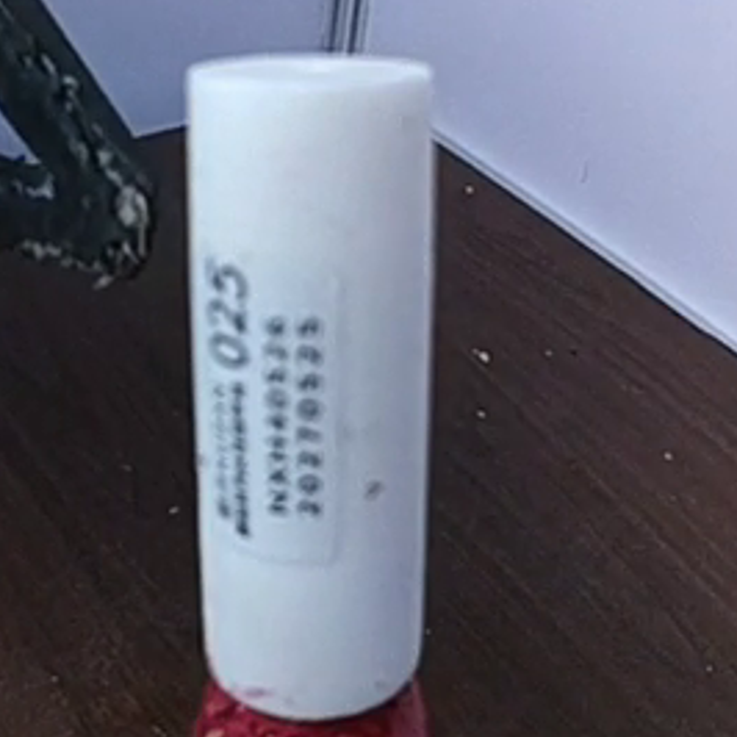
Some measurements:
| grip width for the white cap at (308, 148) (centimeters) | 1.4 |
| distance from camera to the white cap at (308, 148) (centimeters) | 5.0 |
